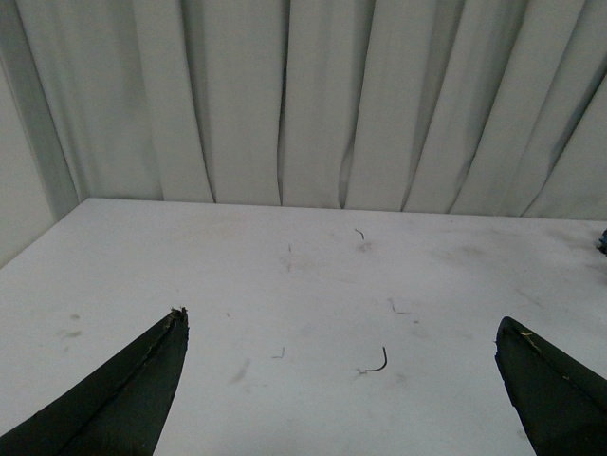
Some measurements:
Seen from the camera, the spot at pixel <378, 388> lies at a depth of 386 mm.
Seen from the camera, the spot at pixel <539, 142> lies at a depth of 605 mm.
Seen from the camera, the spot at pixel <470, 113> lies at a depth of 582 mm.
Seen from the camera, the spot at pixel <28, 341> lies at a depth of 421 mm.
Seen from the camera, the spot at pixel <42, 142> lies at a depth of 594 mm.
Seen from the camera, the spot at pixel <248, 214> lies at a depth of 687 mm.
